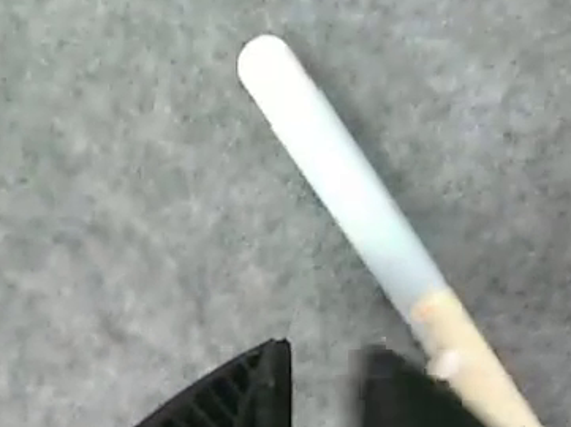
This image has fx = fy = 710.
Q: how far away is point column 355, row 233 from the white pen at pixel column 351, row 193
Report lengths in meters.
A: Straight line: 0.009 m.
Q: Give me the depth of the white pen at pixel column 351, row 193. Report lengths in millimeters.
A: Looks like 143 mm.
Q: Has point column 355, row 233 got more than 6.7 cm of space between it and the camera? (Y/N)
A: Y
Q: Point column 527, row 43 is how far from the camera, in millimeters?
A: Around 152 mm.
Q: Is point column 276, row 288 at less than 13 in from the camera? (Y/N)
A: Y
